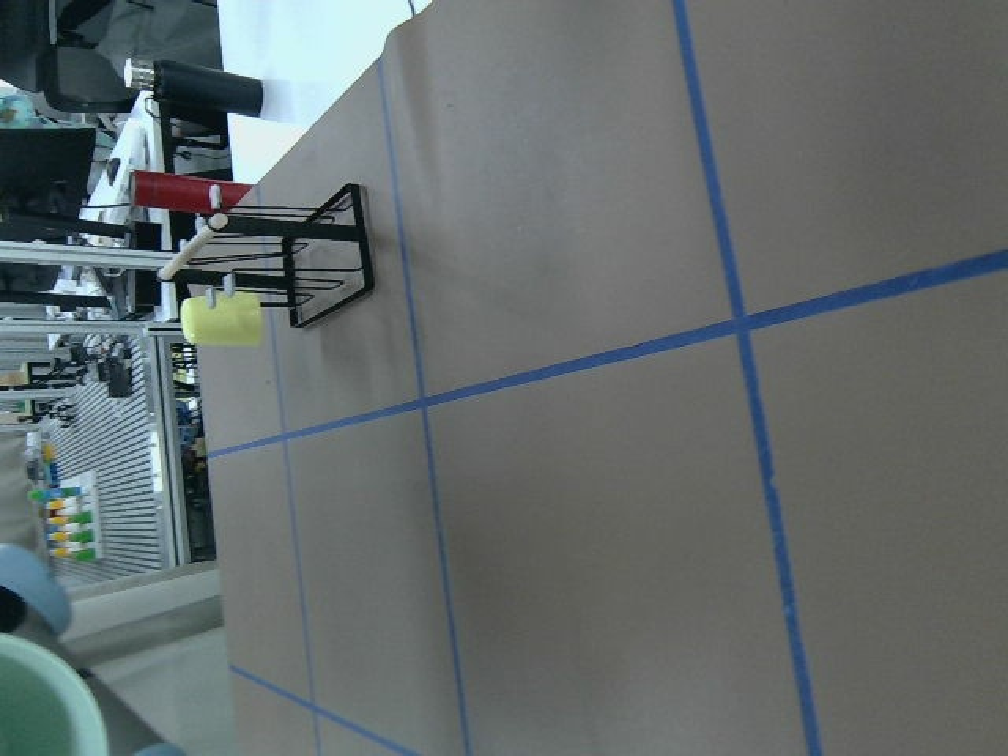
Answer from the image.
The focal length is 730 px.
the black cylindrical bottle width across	6.8 centimeters.
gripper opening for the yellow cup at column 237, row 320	6.1 centimeters.
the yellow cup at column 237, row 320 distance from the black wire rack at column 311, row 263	13.8 centimeters.
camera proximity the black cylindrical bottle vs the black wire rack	The black wire rack.
